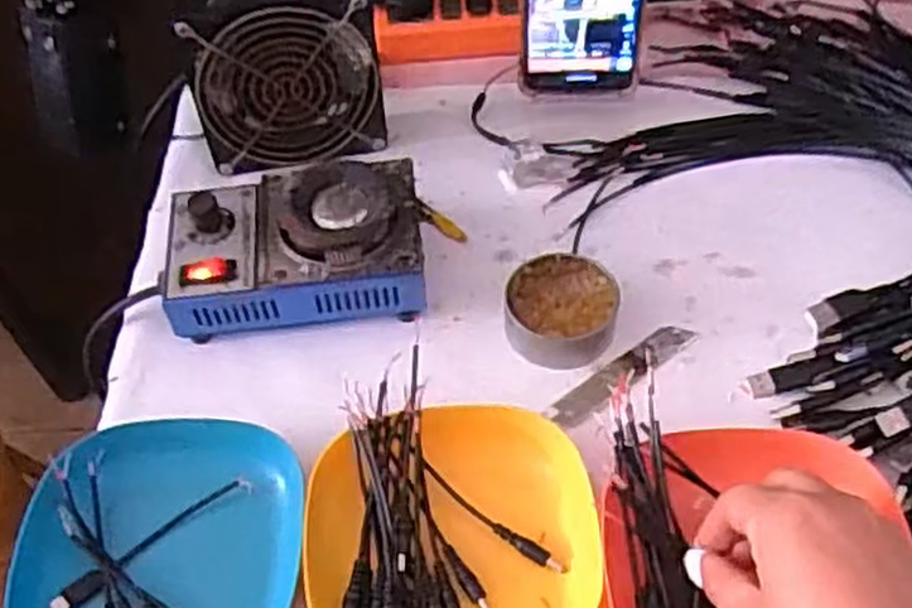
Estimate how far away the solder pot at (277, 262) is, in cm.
55.3
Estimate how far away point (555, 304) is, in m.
0.52
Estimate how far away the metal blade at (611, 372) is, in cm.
52.2
